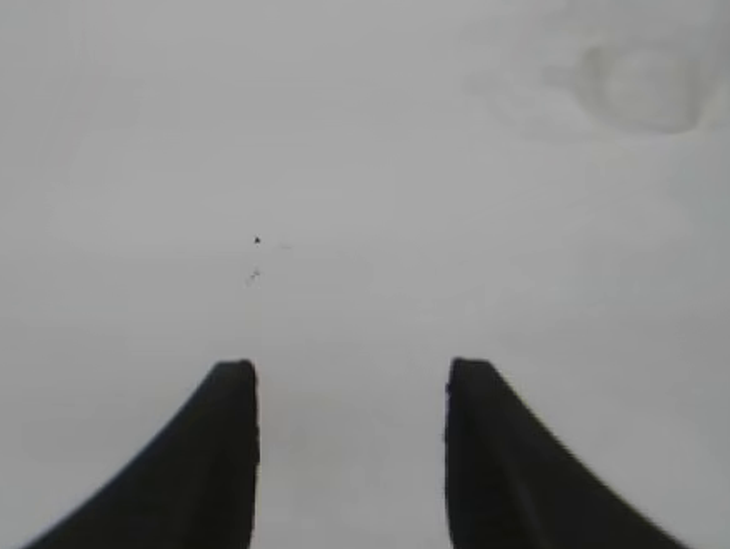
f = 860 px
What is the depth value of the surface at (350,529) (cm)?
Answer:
I'd estimate 34.3cm.
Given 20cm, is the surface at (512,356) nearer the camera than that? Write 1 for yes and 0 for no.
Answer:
0
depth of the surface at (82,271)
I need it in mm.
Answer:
The surface at (82,271) sits about 418mm away.
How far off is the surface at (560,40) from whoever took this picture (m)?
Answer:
Somewhere near 0.473m.
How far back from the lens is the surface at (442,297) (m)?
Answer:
Roughly 0.394m from the viewpoint.
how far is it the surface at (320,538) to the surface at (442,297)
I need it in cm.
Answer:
It's about 11.8cm.
